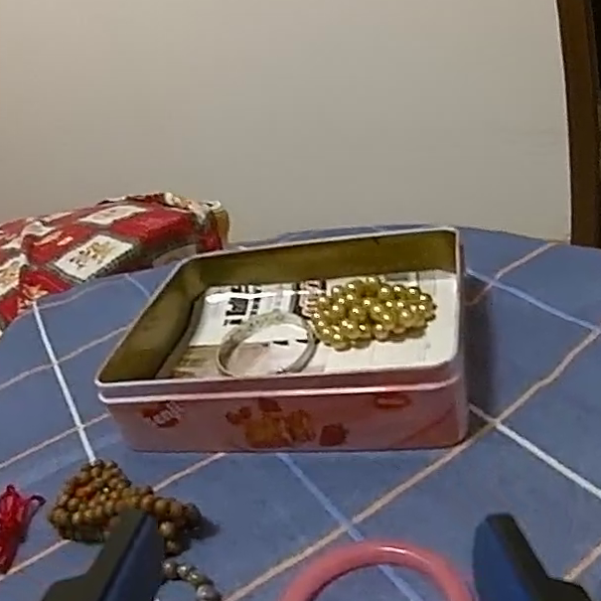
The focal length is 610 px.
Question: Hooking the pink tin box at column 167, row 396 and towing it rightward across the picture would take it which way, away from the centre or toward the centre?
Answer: toward the centre

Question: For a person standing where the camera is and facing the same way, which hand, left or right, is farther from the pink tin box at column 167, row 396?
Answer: right

